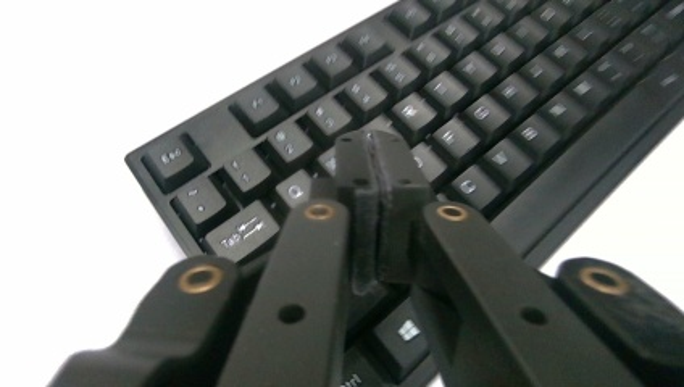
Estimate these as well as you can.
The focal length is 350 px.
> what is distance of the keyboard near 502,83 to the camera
about 14.8 cm
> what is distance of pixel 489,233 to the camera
about 7.1 cm
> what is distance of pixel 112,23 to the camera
about 18.1 cm
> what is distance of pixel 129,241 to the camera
about 13.4 cm
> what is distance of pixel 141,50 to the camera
about 17.4 cm
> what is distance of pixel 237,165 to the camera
about 12.7 cm
